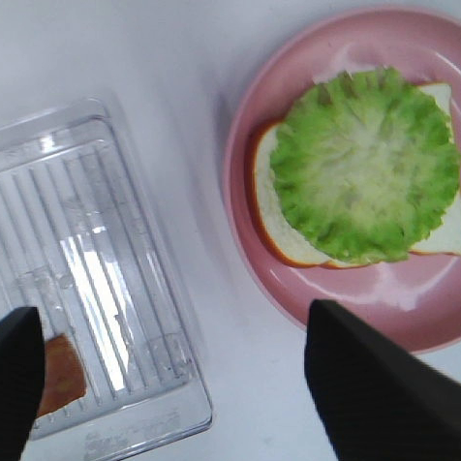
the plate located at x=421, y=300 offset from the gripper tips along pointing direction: 17.5 centimetres
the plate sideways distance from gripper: 16.9 centimetres right
